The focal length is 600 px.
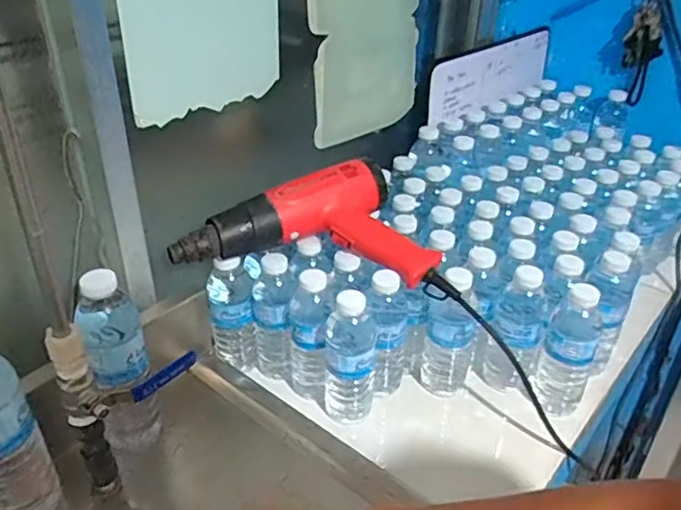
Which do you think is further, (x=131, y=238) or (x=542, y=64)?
(x=542, y=64)

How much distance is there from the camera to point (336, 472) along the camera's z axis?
61.7cm

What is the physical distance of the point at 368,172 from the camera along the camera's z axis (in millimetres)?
718

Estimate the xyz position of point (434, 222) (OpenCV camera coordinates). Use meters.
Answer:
(0.124, -0.043, 0.795)

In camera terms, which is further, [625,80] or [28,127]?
[625,80]

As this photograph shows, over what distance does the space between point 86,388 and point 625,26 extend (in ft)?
3.434

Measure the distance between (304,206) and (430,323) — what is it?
20.2 cm

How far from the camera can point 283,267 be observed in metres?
0.701

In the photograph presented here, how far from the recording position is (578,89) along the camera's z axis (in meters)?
1.141

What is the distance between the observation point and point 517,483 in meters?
0.646

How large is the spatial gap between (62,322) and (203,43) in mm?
334

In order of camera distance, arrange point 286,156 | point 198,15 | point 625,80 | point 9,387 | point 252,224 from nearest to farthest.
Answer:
point 9,387 → point 198,15 → point 252,224 → point 286,156 → point 625,80

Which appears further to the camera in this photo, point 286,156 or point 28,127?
point 286,156

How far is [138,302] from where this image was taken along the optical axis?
0.679 metres

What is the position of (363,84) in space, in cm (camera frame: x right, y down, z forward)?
(3.3, -25.6, 89.4)

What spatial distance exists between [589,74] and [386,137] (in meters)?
0.459

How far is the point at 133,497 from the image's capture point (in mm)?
640

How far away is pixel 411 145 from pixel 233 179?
28.7 centimetres

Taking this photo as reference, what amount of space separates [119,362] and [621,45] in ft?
3.265

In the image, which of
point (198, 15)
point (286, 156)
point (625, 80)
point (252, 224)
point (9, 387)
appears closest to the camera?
point (9, 387)

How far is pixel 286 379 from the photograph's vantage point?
2.494ft

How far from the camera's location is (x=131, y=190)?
610 mm

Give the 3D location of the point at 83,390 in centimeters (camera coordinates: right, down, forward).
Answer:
(-21.8, 11.5, 50.2)
